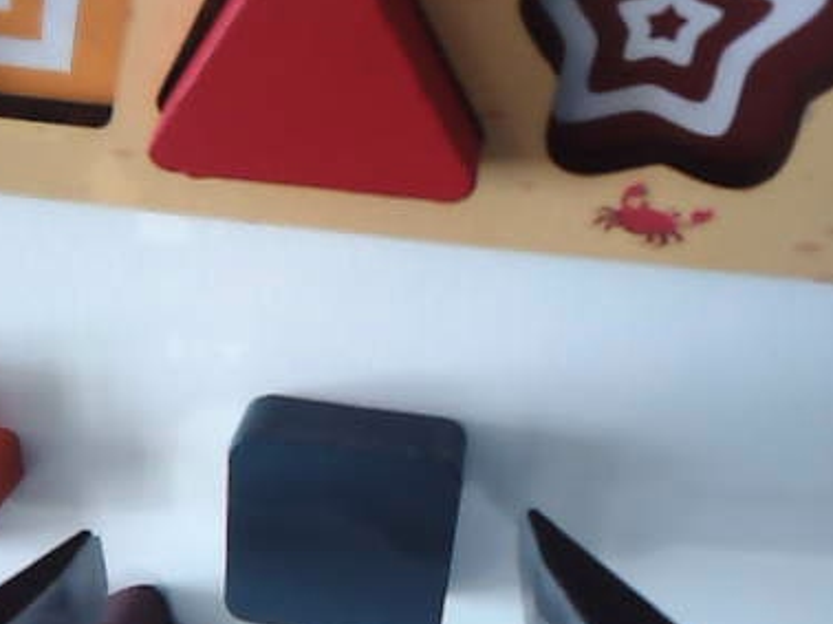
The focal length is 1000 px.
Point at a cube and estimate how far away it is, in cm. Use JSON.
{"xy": [342, 495], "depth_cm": 13.8}
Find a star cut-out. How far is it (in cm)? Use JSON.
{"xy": [710, 98], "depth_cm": 11.0}
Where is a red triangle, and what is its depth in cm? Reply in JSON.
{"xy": [318, 82], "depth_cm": 10.2}
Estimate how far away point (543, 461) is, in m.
0.146
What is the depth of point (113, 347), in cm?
14.5
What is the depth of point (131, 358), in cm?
14.5
